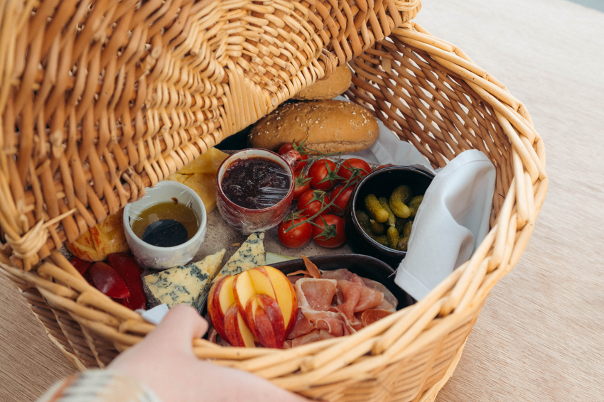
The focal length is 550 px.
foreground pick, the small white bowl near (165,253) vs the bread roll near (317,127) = small white bowl
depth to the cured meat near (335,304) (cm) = 45.1
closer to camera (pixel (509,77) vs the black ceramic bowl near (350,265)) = black ceramic bowl near (350,265)
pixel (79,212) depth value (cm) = 34.6
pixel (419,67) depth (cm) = 54.0
